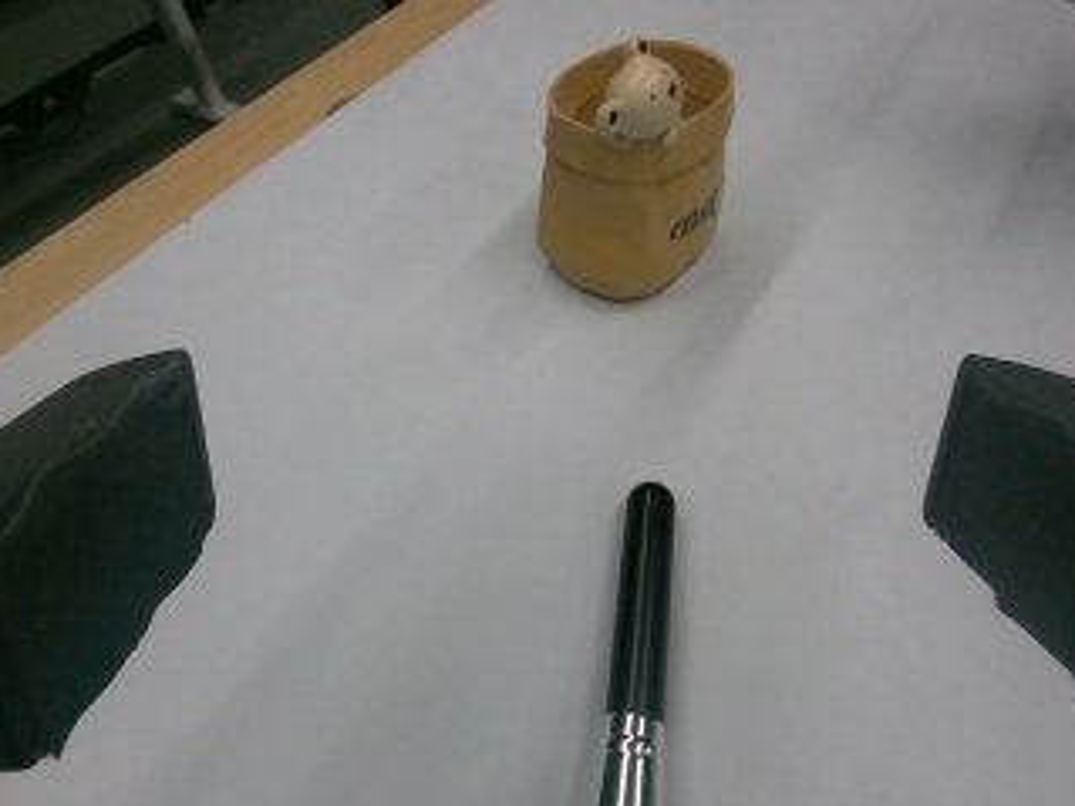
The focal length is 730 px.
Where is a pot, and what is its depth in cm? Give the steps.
Pixel: (635, 166)
Edges: (543, 161), (721, 176)
Apparent size = √((721 − 543)² + (176 − 161)²) = 179 px
Physical size ≈ 7.2 cm
Distance = focal length × physical size / apparent size = 730 × 7.2 / 179 = 29.4 cm
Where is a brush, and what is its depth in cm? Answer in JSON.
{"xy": [638, 642], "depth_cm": 21.4}
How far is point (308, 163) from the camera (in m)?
0.422
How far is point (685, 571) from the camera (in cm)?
24.3
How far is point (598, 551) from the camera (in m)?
0.252
